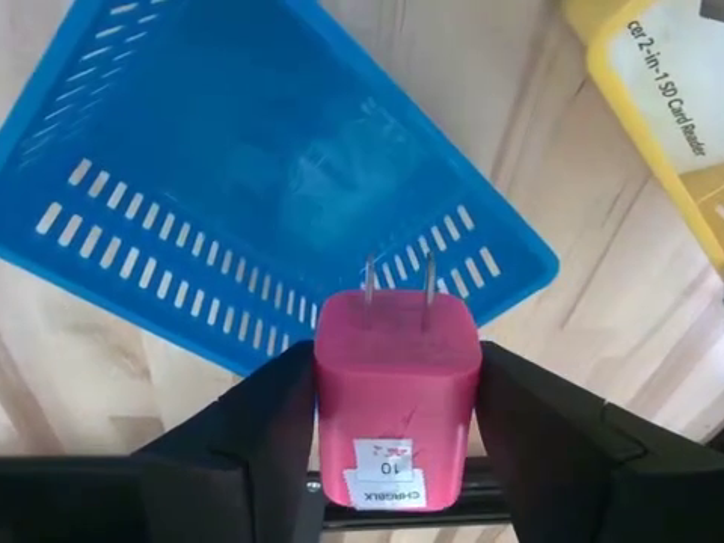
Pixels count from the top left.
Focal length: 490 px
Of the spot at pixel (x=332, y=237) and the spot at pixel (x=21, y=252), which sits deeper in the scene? The spot at pixel (x=332, y=237)
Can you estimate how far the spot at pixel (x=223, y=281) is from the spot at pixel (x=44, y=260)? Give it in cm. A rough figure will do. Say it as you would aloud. Seven centimetres
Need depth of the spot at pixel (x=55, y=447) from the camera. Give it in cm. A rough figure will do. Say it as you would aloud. Thirty centimetres
